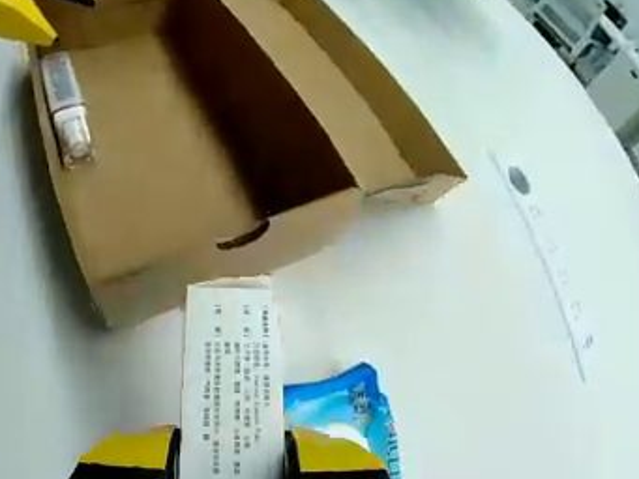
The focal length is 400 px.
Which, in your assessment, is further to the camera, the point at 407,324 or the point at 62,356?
the point at 407,324

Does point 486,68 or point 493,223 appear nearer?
point 493,223

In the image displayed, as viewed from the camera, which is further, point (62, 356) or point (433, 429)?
point (433, 429)

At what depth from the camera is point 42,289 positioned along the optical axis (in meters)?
0.21

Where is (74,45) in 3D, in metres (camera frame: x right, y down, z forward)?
(-0.228, -0.195, 0.299)

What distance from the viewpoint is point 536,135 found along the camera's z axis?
539 millimetres

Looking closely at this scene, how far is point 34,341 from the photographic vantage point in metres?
0.20

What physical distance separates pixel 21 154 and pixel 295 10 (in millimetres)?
336

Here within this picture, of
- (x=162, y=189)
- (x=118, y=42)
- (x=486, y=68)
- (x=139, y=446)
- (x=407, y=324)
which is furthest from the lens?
(x=486, y=68)

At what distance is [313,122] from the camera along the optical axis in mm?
239

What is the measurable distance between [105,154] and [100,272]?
0.10 metres

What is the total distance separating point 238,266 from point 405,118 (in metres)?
0.23

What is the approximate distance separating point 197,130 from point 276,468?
28.1 cm

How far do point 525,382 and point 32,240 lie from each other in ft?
1.42

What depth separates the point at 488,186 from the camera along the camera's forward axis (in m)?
0.42

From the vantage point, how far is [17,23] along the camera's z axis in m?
0.16

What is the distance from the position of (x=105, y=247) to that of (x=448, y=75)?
1.596 feet

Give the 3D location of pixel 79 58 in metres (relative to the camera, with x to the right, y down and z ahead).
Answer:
(-0.221, -0.180, 0.302)

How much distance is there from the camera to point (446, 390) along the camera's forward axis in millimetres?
292

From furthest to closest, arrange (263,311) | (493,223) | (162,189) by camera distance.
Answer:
(493,223) → (162,189) → (263,311)

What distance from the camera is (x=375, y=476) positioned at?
8.0 cm

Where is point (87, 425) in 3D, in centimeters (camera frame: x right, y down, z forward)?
(-13.3, 11.4, 18.9)

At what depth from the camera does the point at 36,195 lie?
23.6cm
